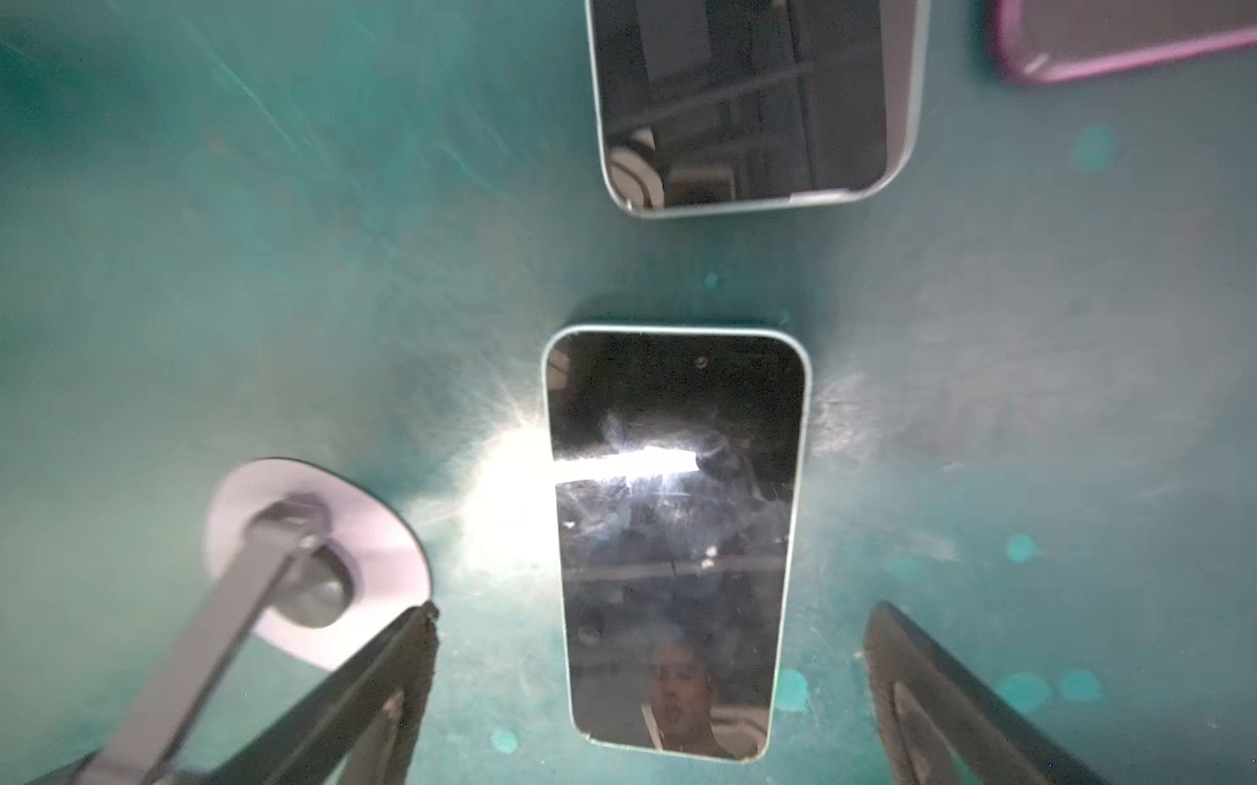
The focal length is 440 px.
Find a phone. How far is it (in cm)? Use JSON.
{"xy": [678, 407], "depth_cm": 12.1}
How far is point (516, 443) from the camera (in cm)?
13.6
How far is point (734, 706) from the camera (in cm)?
15.2
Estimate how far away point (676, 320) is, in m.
0.121
